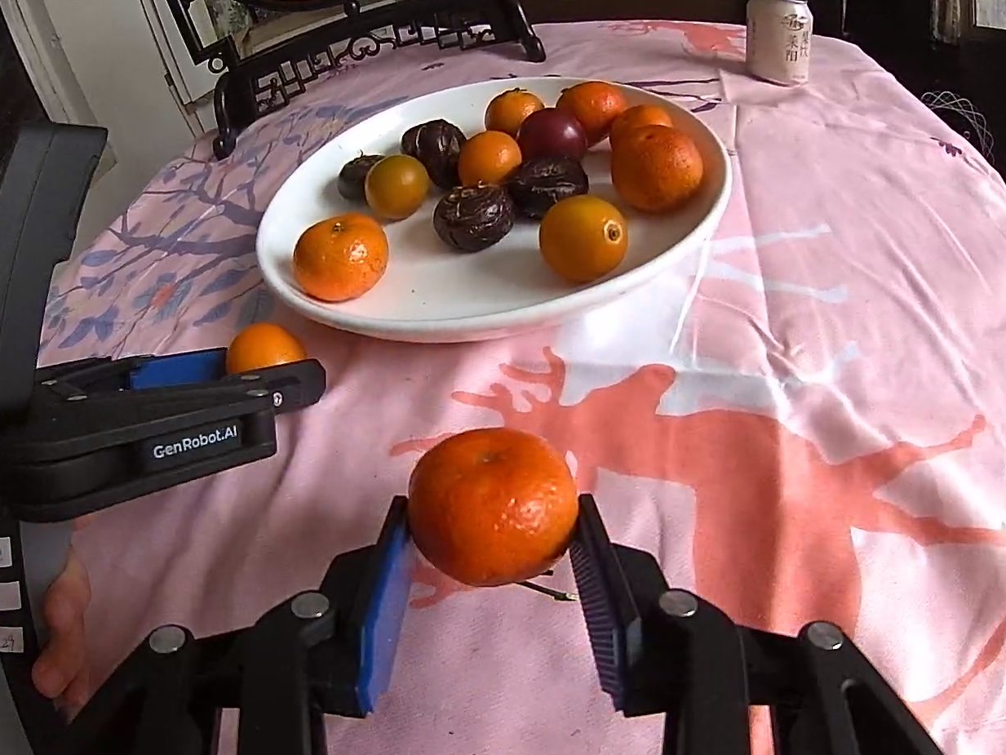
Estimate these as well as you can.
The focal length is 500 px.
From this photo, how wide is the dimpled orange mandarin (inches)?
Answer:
Approximately 1.5 inches.
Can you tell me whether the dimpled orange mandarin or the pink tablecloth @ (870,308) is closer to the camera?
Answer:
That would be the dimpled orange mandarin.
